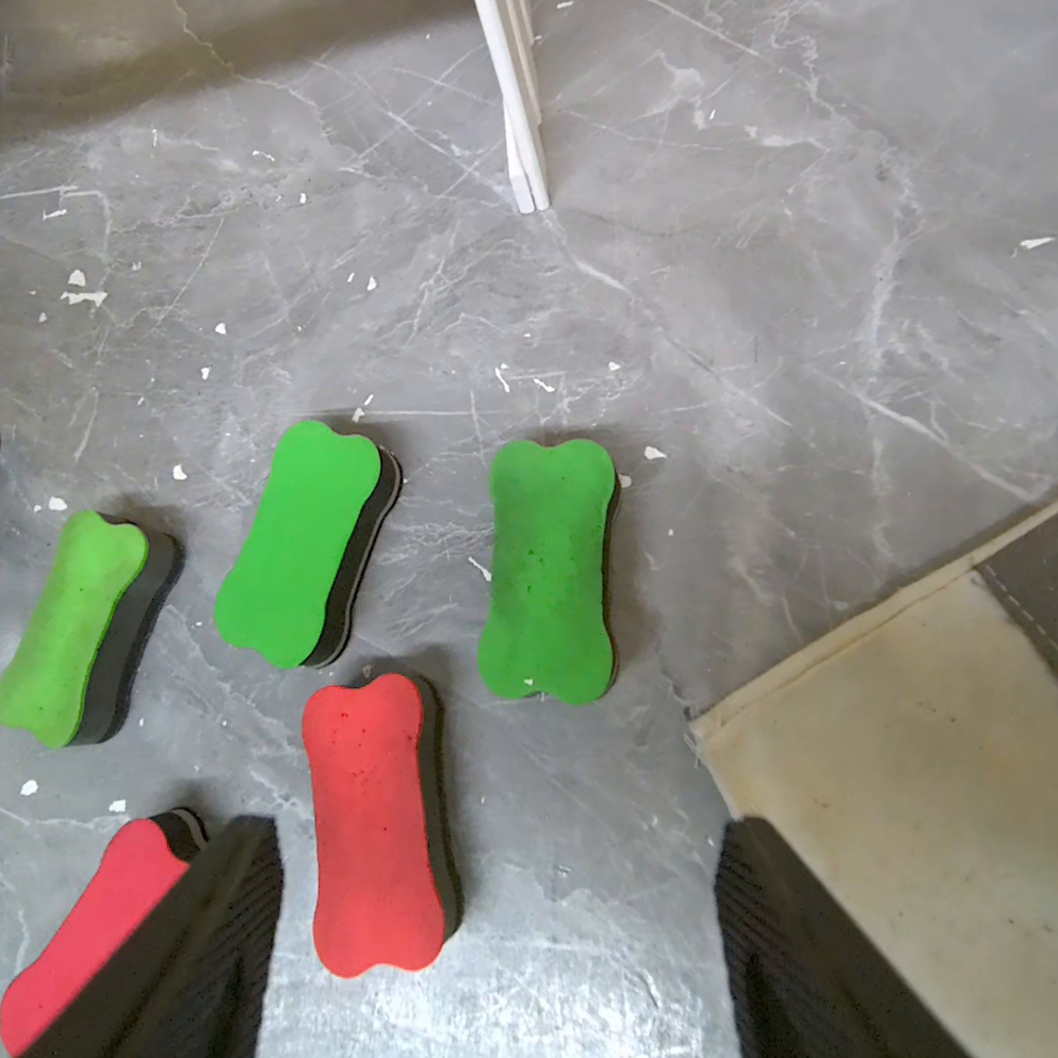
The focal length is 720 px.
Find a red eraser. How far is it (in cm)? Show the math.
Location: (389, 910)
Opposite edges: (316, 831), (441, 817)
Size in pixels = √((441 − 316)² + (831 − 817)²) = 126 px
Physical size ≈ 3.6 cm
Distance = focal length × physical size / size in pixels = 720 × 3.6 / 126 = 20.6 cm
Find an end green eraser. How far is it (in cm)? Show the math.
Location: (62, 693)
Opposite edges: (35, 611), (139, 654)
Size in pixels = √((139 − 35)² + (654 − 611)²) = 113 px
Physical size ≈ 3.7 cm
Distance = focal length × physical size / size in pixels = 720 × 3.7 / 113 = 23.6 cm
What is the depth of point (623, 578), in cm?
22.3
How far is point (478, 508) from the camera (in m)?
0.241
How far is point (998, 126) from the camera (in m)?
0.235
